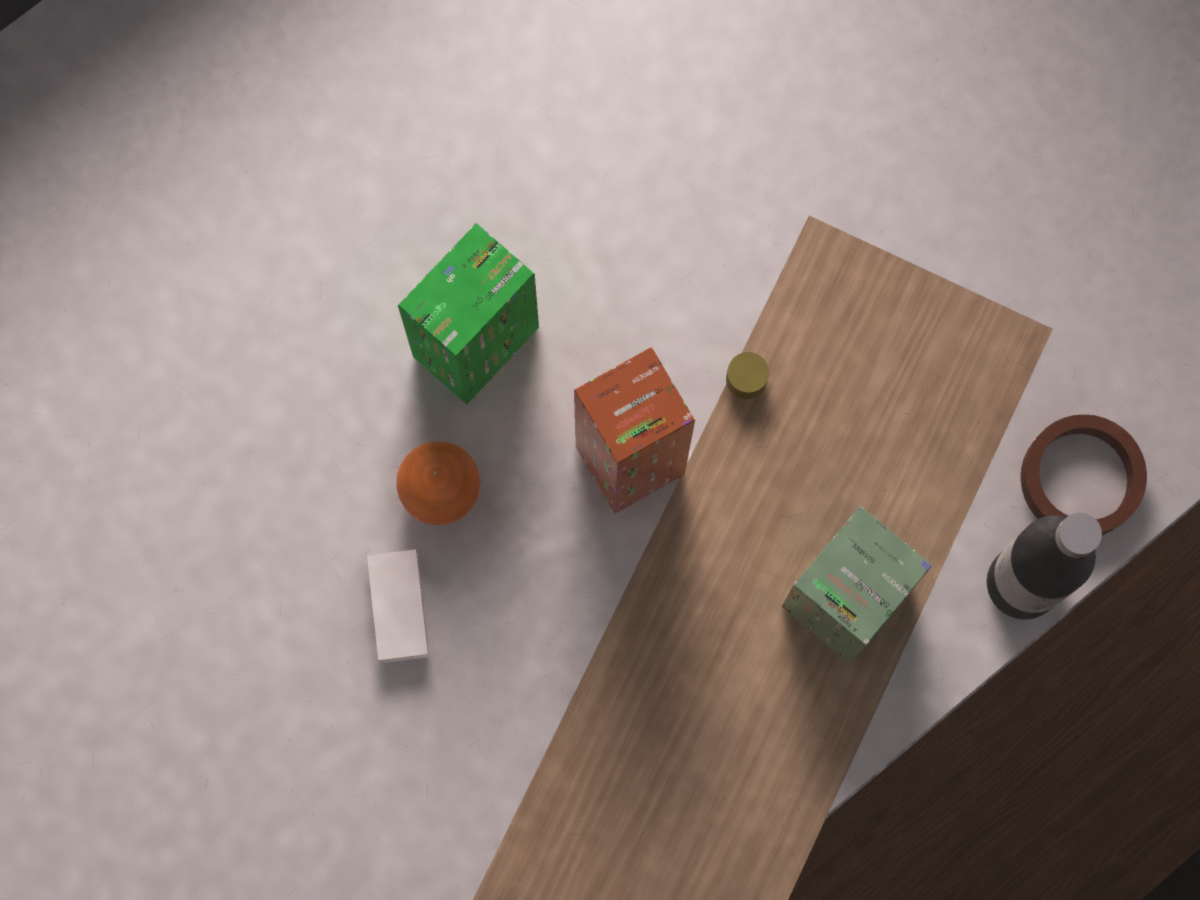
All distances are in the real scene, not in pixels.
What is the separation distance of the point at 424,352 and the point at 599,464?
172mm

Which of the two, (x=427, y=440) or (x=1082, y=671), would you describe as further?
(x=1082, y=671)

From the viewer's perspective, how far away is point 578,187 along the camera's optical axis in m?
2.001

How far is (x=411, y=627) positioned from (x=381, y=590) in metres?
0.038

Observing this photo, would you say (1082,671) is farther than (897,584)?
Yes

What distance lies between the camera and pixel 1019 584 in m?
1.819

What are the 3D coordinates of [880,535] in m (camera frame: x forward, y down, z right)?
(1.823, 0.065, 0.214)

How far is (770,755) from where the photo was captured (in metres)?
1.902

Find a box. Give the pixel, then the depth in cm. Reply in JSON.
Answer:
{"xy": [855, 584], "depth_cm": 181.5}

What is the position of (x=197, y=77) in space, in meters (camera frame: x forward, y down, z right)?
(2.020, -0.315, -0.340)

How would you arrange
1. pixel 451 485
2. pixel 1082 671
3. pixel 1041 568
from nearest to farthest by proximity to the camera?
pixel 1041 568
pixel 451 485
pixel 1082 671

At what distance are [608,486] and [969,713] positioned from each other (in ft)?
3.579

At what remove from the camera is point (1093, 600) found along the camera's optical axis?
2866mm

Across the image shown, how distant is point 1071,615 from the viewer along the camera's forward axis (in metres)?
2.863

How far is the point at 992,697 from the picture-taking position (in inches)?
111.88

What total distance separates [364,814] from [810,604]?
39.2cm

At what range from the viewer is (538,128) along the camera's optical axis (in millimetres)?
2011

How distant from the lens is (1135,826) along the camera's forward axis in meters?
2.811
